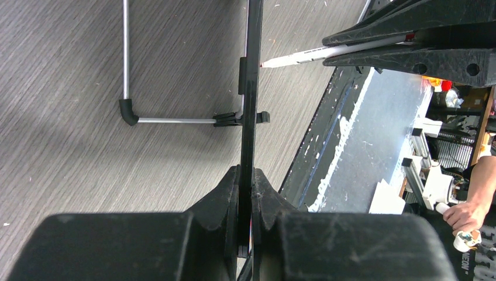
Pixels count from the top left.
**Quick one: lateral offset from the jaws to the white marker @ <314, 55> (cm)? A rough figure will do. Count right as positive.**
6

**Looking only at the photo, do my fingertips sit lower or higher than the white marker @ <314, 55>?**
lower

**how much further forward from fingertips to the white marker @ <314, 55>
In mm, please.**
118

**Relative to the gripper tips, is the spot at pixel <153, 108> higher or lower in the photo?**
higher

